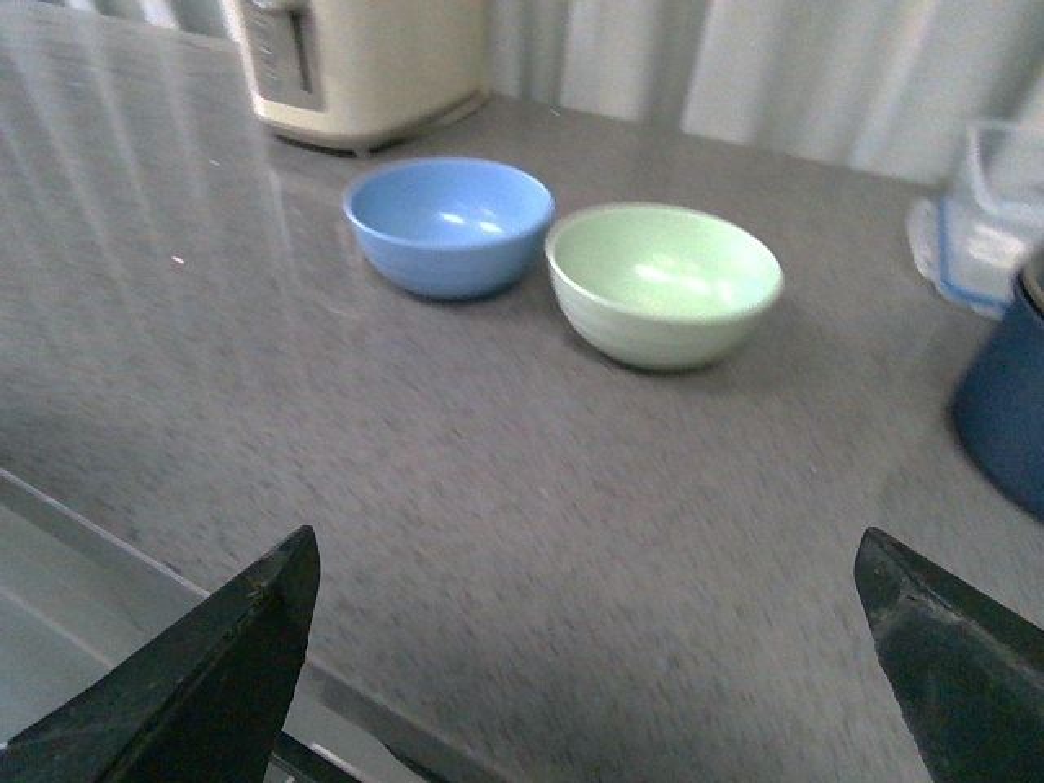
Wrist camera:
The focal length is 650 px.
**Planning a pinch grasp on the green bowl near <664, 286>: how wide is it? Tell me briefly.**
In reality, the green bowl near <664, 286> is 12.5cm wide.

**Compute the depth of the blue bowl near <451, 227> in camera coordinates. Tell me briefly.**
The camera sees the blue bowl near <451, 227> at a depth of 47.8cm.

**Report the depth value at the green bowl near <664, 286>. Tell me briefly.**
The green bowl near <664, 286> appears at a camera distance of 43.4cm.

